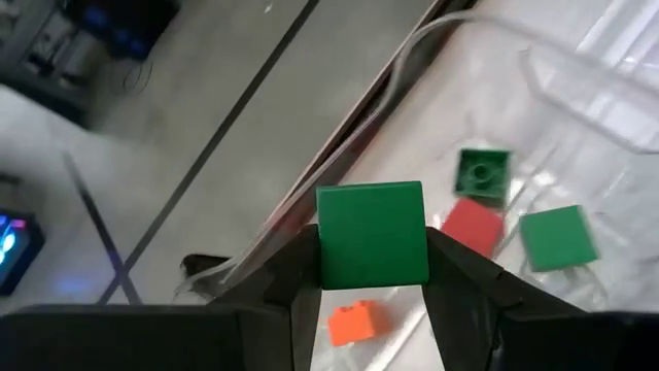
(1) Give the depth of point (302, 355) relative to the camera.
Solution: 8.8 centimetres
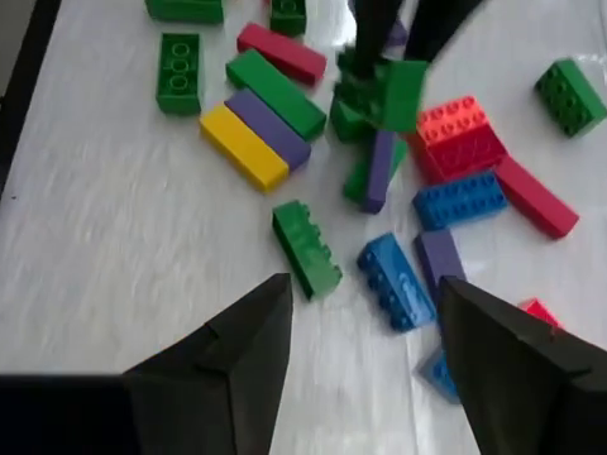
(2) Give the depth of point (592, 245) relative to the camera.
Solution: 32.7 centimetres
